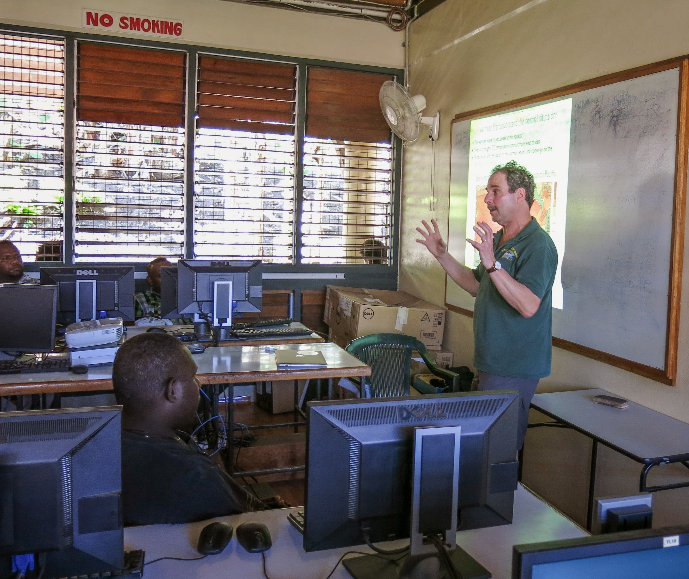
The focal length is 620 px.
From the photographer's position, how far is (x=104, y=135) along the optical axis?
474 cm

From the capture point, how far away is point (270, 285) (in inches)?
205

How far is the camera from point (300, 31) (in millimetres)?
5070

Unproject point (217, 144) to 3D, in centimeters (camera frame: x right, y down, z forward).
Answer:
(-103, -117, 500)

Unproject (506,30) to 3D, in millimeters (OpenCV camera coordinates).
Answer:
(995, -1590, 3812)

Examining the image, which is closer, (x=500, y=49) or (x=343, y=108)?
(x=500, y=49)

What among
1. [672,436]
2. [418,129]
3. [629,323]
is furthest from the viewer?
[418,129]

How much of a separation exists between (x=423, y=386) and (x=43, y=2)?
383cm

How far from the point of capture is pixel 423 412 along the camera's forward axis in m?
1.32

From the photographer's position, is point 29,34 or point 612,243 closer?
point 612,243

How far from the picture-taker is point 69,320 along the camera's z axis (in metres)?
3.60

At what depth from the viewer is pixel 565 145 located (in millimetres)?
3238

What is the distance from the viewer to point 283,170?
519 cm

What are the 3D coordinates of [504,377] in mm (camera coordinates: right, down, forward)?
(699, 386, 2705)

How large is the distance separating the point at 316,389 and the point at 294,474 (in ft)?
3.53

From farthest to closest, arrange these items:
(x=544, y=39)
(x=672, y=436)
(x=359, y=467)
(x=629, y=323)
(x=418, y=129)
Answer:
(x=418, y=129)
(x=544, y=39)
(x=629, y=323)
(x=672, y=436)
(x=359, y=467)

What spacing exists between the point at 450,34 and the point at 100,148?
9.05 feet

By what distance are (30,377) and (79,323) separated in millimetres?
398

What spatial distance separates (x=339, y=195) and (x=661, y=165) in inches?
121

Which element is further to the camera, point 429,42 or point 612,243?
point 429,42

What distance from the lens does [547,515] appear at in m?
1.67

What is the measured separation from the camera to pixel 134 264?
4.86 metres

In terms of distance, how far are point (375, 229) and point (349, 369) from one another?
2.66 meters
